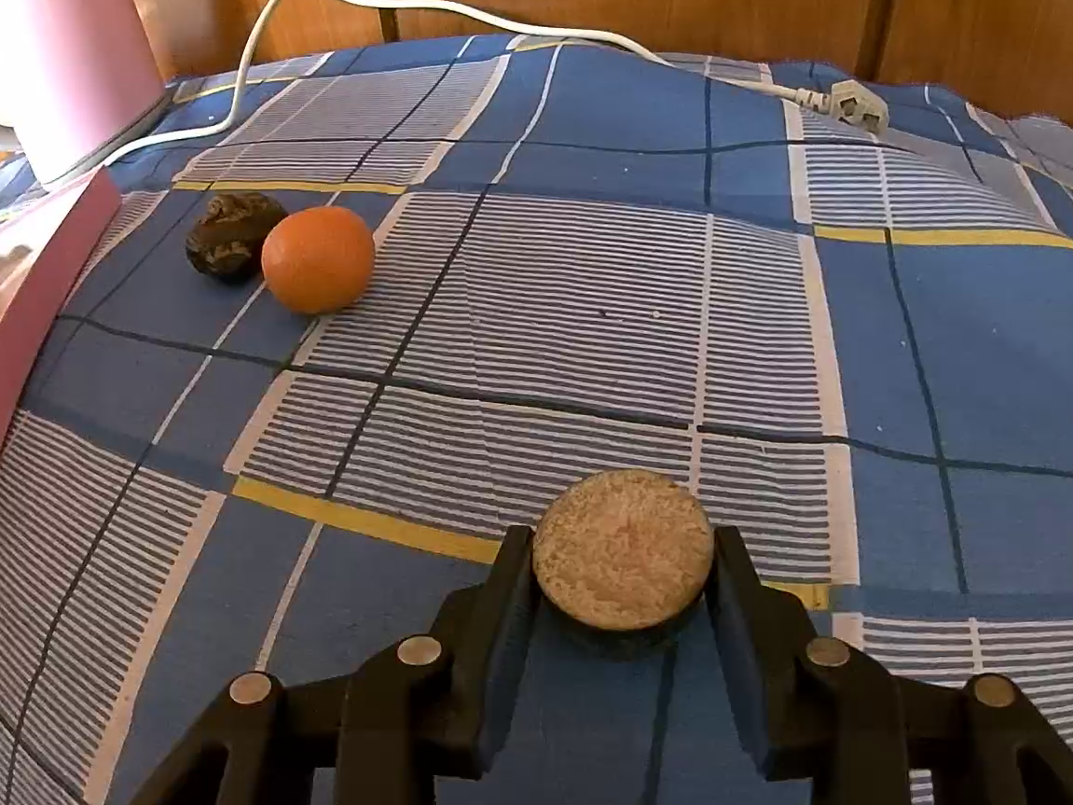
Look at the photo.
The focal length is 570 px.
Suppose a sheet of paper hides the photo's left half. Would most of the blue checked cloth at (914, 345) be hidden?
no
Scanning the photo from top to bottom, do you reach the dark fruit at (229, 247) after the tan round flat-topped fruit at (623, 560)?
no
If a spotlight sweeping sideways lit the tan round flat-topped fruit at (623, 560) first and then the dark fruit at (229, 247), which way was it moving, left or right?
left
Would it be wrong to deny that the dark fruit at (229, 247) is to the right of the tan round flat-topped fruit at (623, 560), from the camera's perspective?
no
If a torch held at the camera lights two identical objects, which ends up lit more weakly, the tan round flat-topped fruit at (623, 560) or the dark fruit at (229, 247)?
the dark fruit
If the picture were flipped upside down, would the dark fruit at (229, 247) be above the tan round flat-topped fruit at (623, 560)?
no
